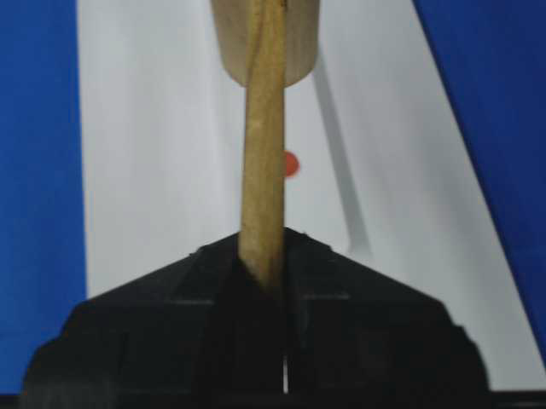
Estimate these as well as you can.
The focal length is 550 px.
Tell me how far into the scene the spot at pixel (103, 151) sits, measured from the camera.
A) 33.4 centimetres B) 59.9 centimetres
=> A) 33.4 centimetres
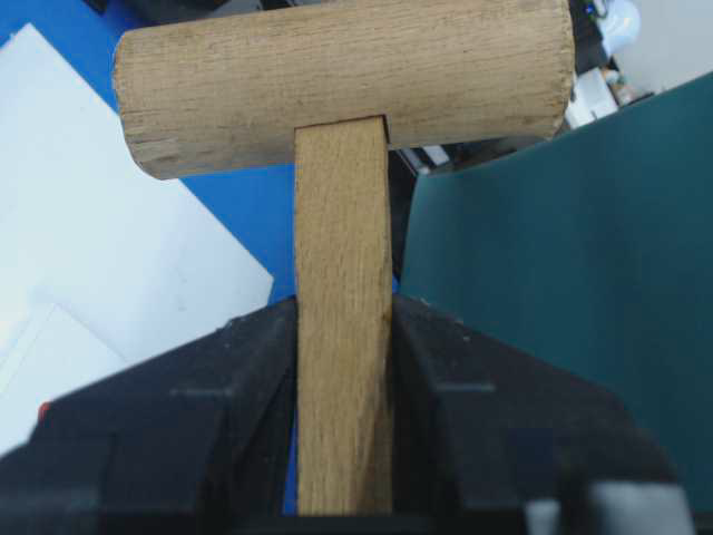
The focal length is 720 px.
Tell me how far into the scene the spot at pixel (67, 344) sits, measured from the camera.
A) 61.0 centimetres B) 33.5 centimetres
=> B) 33.5 centimetres
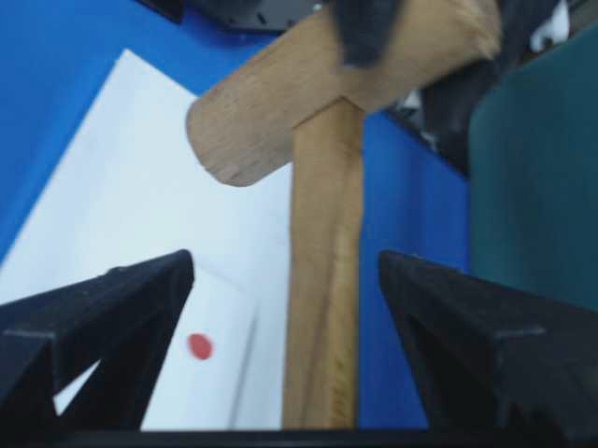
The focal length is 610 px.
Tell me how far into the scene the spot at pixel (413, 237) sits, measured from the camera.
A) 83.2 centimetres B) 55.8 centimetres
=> B) 55.8 centimetres
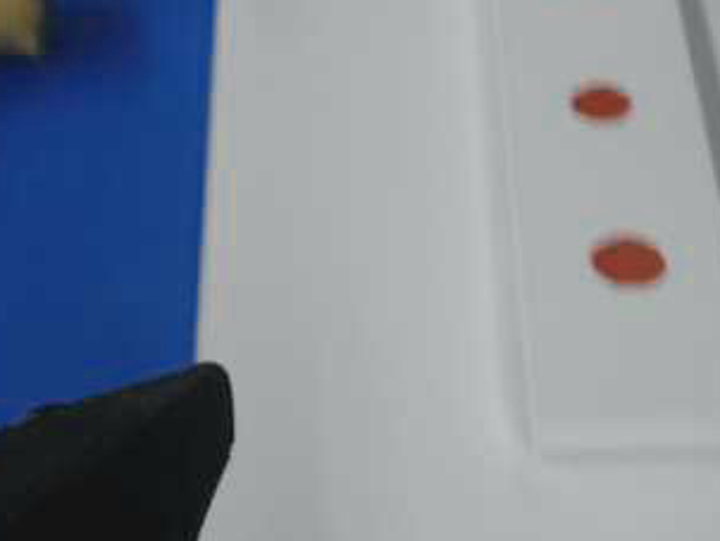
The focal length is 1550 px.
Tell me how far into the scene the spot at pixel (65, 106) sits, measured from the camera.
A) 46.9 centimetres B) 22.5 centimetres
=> A) 46.9 centimetres
